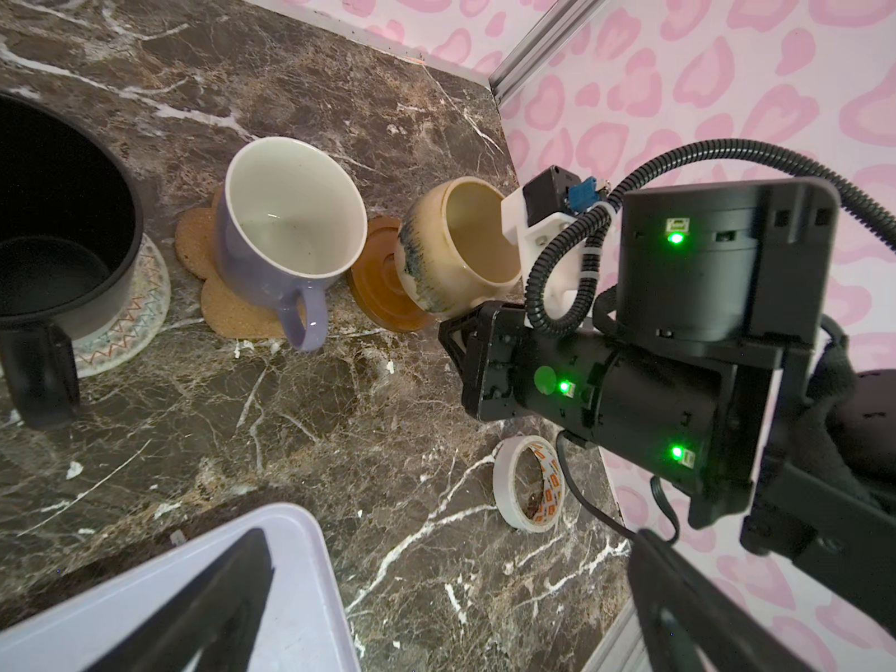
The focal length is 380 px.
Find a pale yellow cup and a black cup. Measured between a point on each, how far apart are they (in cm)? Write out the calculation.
Pale yellow cup: pixel (458, 262), depth ≈ 26.7 cm
Black cup: pixel (32, 220), depth ≈ 20.7 cm
Offset across the image ≈ 23.7 cm
Depth offset = 26.7 − 20.7 = 6.0 cm
Distance = √(offset across the image² + depth offset²) = √(23.7² + 6.0²) = 24.4 cm
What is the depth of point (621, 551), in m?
0.511
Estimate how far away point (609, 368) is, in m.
0.184
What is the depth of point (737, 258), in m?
0.134
